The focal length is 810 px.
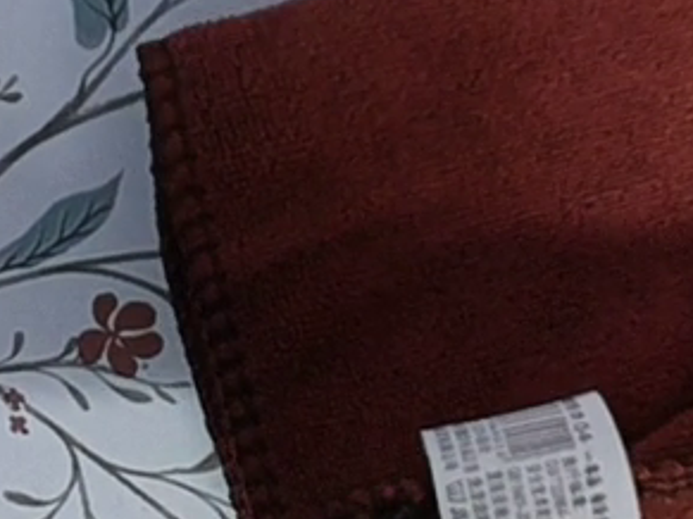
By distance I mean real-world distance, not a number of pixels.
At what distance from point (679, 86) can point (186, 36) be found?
8.7 centimetres

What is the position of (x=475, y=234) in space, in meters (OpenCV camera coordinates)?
(0.021, -0.004, 0.134)

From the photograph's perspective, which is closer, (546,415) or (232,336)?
(546,415)

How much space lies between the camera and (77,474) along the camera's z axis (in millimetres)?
147

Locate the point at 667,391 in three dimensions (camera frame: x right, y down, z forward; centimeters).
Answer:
(5.5, 2.4, 13.3)

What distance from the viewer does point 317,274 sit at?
0.436 feet

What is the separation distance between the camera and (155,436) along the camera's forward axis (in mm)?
147

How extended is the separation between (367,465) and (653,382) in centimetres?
5.1

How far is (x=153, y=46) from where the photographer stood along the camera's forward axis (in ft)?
0.434

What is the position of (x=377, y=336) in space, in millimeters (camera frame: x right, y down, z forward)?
(5, 13, 132)

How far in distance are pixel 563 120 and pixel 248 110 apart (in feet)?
0.174

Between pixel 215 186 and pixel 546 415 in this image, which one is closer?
pixel 546 415

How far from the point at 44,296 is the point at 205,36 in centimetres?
5.6

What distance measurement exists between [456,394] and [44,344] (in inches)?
2.95

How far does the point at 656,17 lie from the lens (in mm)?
133

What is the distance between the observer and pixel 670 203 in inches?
5.32

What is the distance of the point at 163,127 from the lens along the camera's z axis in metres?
0.132

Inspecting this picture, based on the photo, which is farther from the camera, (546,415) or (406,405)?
(406,405)

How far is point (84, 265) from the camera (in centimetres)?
14.2

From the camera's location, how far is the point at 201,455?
5.82 inches

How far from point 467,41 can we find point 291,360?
0.199ft
